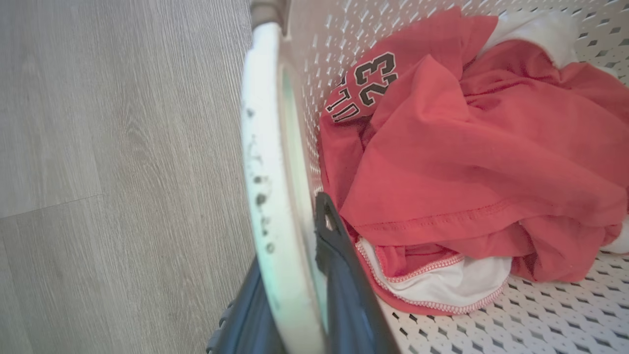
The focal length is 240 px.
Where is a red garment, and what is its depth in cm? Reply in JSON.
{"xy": [479, 172], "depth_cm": 13.6}
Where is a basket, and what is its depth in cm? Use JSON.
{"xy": [549, 317], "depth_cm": 14.3}
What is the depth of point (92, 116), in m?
0.364
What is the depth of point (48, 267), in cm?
35.6
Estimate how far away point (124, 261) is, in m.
0.361
